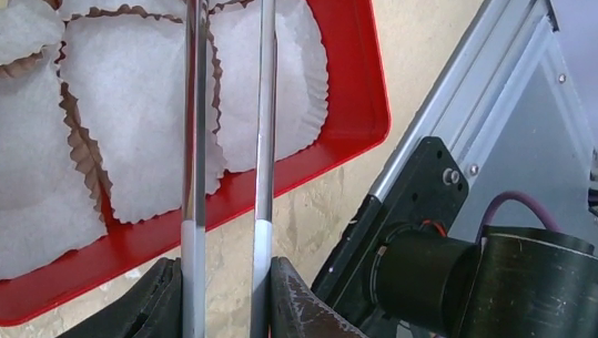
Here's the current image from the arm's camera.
Q: How far back from the lens is the red rectangular tin box at (x=52, y=276)? In millimetres, please. Digits only.
A: 174
Q: Which is nearer in depth, the surface at (x=404, y=144) or the surface at (x=53, y=111)?
A: surface at (x=53, y=111)
Q: For this image, determine the depth of the surface at (x=179, y=119). In millimetres, please. Digits only.
A: 227
Q: Please estimate how far the surface at (x=375, y=116) lies from the red rectangular tin box at (x=52, y=276). In millimetres, please. Digits only.
A: 168
